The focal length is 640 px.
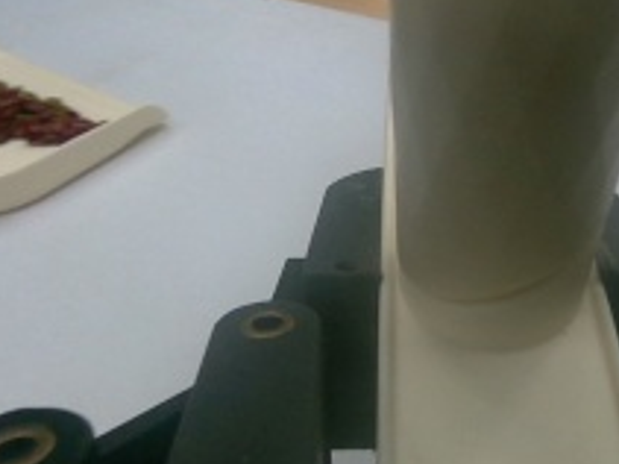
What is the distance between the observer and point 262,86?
35.6 cm

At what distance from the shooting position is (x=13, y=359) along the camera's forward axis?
0.228 meters

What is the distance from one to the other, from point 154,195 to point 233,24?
0.183 m

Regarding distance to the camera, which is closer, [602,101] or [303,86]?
[602,101]

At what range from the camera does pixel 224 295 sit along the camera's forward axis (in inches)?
9.29

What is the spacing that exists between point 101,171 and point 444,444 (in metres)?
0.267

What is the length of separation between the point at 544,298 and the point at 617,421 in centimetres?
1.7

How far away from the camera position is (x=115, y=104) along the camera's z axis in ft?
1.173

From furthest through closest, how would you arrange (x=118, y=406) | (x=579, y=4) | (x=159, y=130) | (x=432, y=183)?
(x=159, y=130), (x=118, y=406), (x=432, y=183), (x=579, y=4)

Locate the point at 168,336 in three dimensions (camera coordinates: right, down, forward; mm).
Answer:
(-46, 35, 225)

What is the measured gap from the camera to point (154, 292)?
24.3 cm

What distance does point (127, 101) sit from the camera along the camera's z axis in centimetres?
36.1

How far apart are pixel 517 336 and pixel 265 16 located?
0.393 metres

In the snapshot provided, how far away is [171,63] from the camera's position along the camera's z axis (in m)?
0.393

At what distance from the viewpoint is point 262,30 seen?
0.415 m

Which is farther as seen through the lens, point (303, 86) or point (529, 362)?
point (303, 86)

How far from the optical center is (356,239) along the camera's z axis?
0.093m

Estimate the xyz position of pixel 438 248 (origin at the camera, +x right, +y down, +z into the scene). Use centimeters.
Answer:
(1.6, 0.2, 7.8)

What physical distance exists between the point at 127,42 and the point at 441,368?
15.41 inches

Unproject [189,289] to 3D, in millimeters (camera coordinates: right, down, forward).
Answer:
(-42, 21, 241)

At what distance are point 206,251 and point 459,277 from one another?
0.187 meters

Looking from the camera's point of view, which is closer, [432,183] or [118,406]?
[432,183]

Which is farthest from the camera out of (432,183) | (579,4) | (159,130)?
(159,130)
